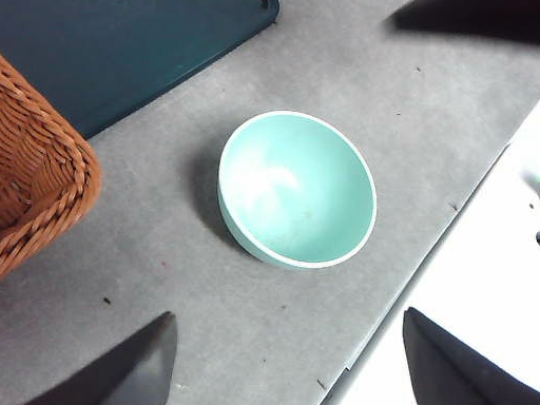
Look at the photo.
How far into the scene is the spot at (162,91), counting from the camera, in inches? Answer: 15.3
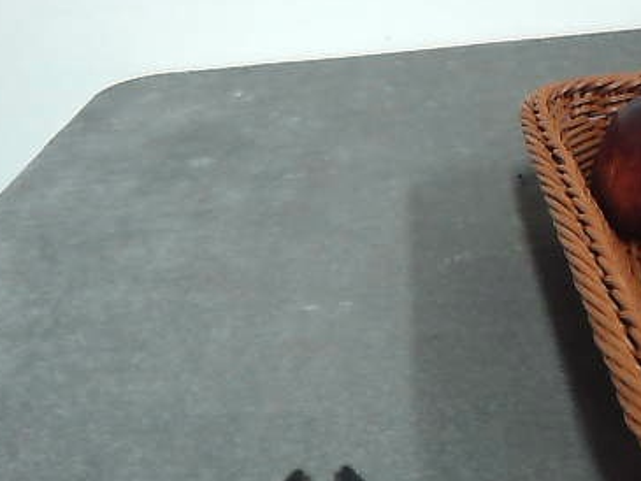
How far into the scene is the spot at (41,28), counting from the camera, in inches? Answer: 29.5
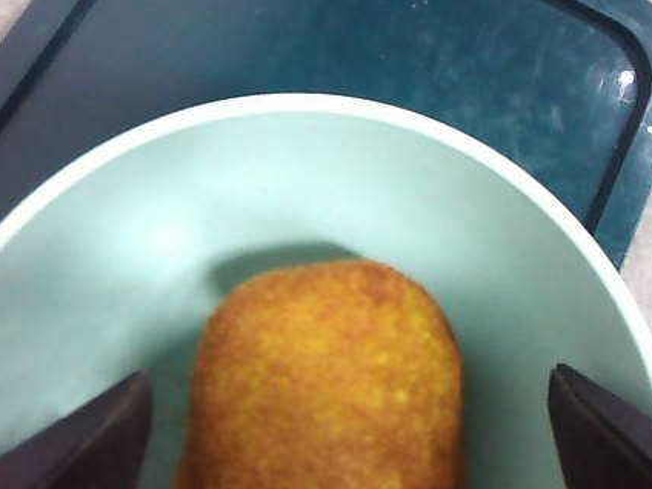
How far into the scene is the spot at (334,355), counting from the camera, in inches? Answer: 4.9
